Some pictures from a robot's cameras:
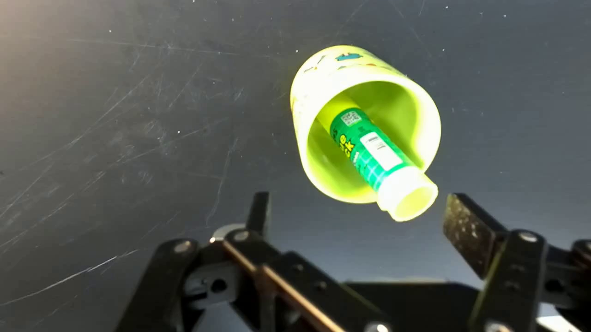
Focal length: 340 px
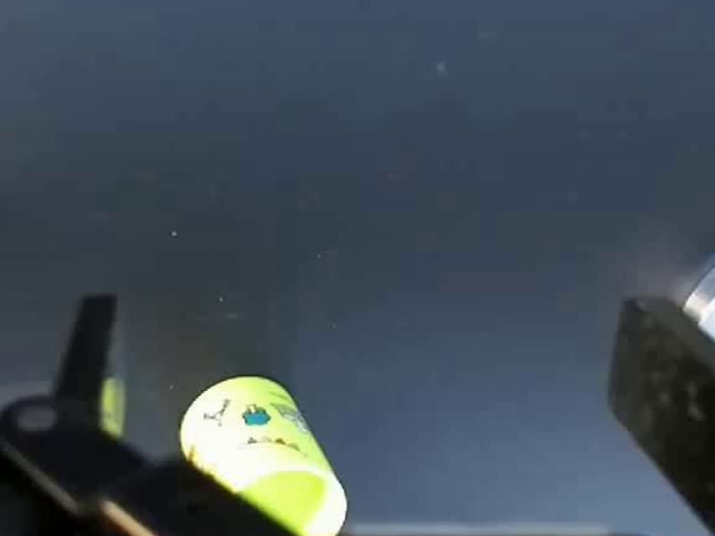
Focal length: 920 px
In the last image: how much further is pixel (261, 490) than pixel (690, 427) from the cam ~18.7 in
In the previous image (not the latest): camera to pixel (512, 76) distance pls ~11.6 in
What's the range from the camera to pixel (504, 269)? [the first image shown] ~3.6 in
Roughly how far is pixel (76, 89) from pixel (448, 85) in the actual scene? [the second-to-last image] ~12.0 in
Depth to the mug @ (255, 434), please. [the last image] ~22.6 in
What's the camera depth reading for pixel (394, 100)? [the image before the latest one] ~10.1 in
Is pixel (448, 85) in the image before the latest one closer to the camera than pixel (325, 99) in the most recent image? Yes
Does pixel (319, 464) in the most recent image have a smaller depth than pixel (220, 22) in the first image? No
